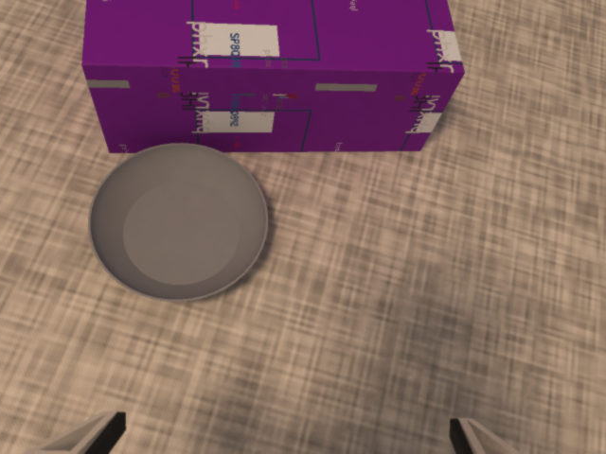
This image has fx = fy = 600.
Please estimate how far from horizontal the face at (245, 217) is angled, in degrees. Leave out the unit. 43
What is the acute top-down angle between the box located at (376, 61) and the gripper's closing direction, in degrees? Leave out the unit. 7
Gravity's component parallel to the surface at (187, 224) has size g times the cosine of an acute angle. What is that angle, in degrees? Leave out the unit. 90
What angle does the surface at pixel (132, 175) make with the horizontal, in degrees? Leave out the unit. 51
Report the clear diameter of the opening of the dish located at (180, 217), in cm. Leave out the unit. 8
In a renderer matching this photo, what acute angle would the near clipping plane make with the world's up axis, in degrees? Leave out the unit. 64
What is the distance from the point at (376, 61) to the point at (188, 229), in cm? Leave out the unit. 12
